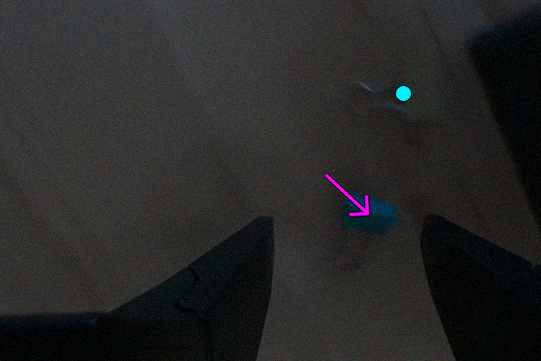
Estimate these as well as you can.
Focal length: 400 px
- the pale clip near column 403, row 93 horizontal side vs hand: right
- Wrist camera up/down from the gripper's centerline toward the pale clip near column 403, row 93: up
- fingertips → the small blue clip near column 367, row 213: 0.01 m
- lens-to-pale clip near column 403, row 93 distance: 0.12 m
